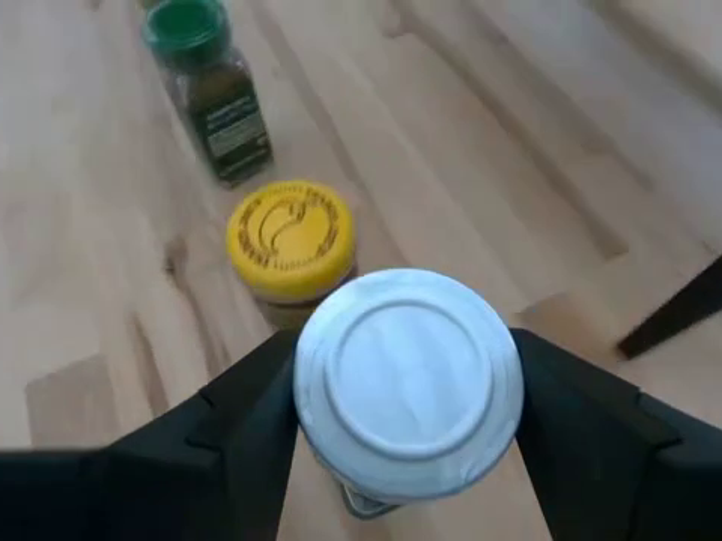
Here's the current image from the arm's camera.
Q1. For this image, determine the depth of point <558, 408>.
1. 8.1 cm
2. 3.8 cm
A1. 1

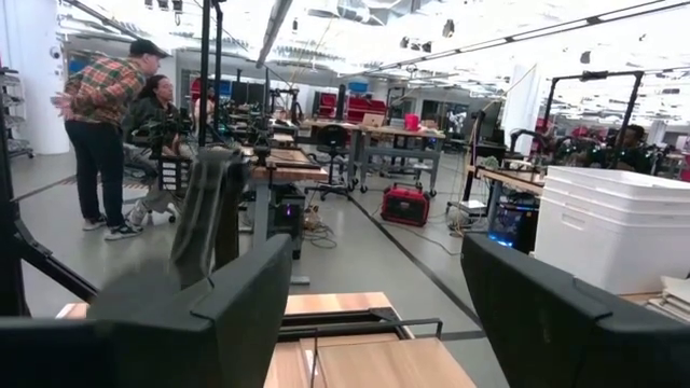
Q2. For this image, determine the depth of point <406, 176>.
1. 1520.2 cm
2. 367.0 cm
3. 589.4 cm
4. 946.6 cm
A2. 3

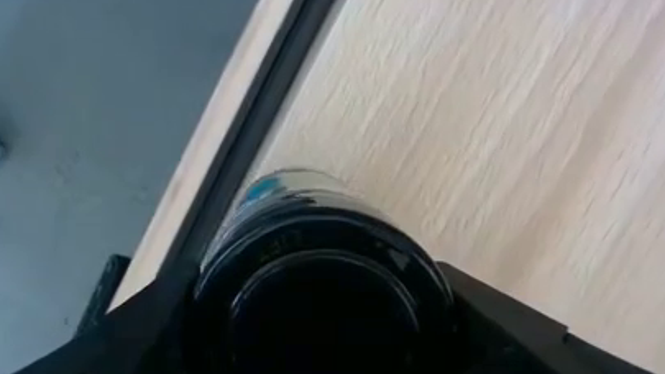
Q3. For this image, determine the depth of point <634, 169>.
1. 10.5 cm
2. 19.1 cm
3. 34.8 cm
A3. 2

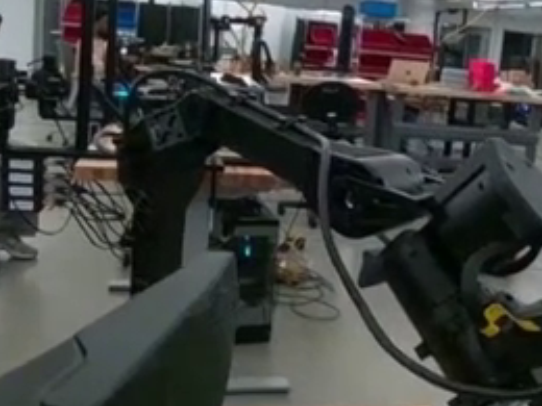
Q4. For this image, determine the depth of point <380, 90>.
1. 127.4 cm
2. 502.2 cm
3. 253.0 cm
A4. 2

